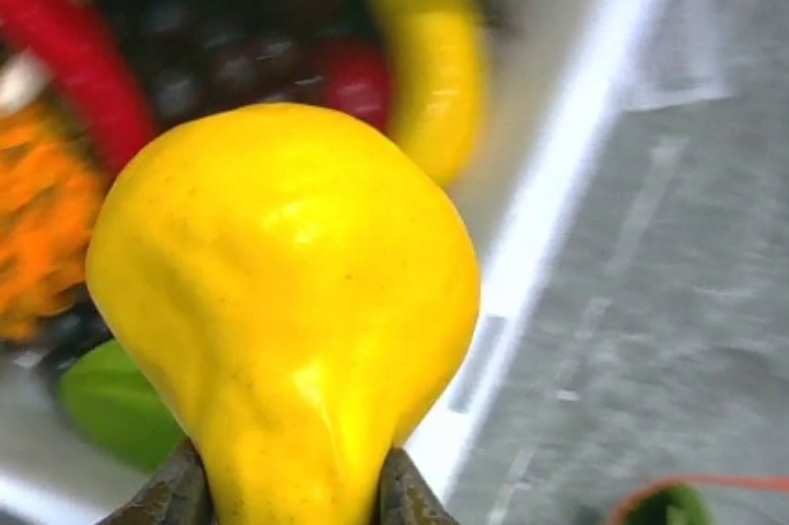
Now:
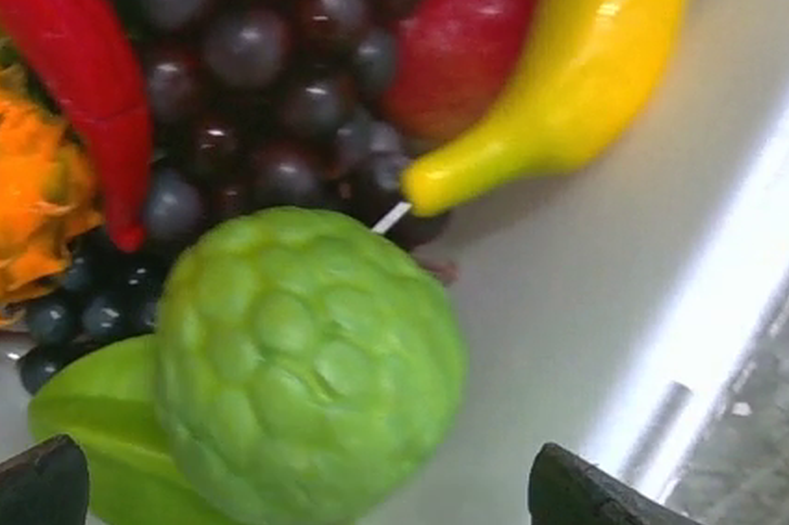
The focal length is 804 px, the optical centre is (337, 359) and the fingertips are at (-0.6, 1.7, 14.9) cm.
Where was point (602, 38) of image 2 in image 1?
[431, 122]
